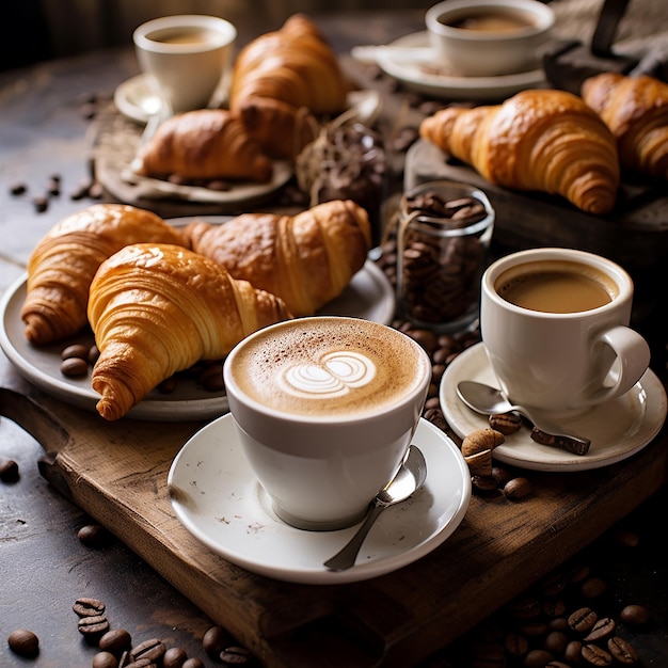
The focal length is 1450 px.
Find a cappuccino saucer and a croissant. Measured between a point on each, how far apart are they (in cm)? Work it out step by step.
Cappuccino saucer: at (293, 550), depth ~ 67.6 cm
Croissant: at (165, 318), depth ~ 79.5 cm
Gap in the image plane ~ 13.2 cm
Depth gap = 79.5 - 67.6 = 11.9 cm
Straight-line distance = sqrt(gap in the image plane**2 + depth gap**2) = sqrt(13.2**2 + 11.9**2) = 17.8 cm
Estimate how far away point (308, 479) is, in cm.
66.6
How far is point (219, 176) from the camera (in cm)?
108.8
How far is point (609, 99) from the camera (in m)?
0.990
